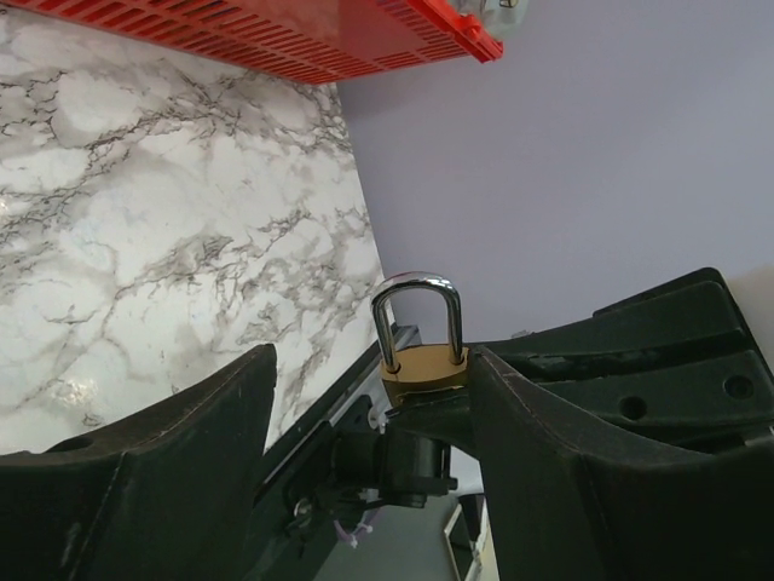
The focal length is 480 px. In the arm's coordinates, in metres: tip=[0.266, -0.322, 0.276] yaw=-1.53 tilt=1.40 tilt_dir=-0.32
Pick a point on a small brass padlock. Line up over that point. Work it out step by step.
Small brass padlock: pixel (423, 368)
Where the gripper would land: (370, 356)
Offset right in the picture ≈ 0.014 m
Offset up in the picture ≈ -0.003 m
Picture right, in the arm's axes = (cos(yaw), sin(yaw)) = (cos(-1.53), sin(-1.53)) = (0.041, -0.999)
Picture up, in the arm's axes = (-sin(yaw), cos(yaw)) = (0.999, 0.041)
Move = offset right × picture right + offset up × picture up = 0.014 × (0.041, -0.999) + (-0.003) × (0.999, 0.041) = (-0.002, -0.014) m
New position = tip + move = (0.266, -0.322) + (-0.002, -0.014) = (0.264, -0.336) m
Length of the move = √((-0.002)² + (-0.014)²) = 0.014 m
Lined up before the move (within 0.02 m)? 0.014 < 0.02, so yes
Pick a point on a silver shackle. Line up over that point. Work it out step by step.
Silver shackle: pixel (404, 281)
Where the gripper would land: (370, 356)
Offset right in the picture ≈ -0.030 m, ignoring height (the point only appears right of the landing spot because of the viewpoint)
Offset up in the picture ≈ 0.012 m
Picture right, in the arm's axes = (cos(yaw), sin(yaw)) = (cos(-1.53), sin(-1.53)) = (0.041, -0.999)
Picture up, in the arm's axes = (-sin(yaw), cos(yaw)) = (0.999, 0.041)
Move = offset right × picture right + offset up × picture up = -0.030 × (0.041, -0.999) + 0.012 × (0.999, 0.041) = (0.011, 0.030) m
New position = tip + move = (0.266, -0.322) + (0.011, 0.030) = (0.277, -0.292) m
Length of the move = √(0.011² + 0.030²) = 0.032 m
Lined up before the move (within 0.02 m)? 0.032 ≥ 0.02, so no
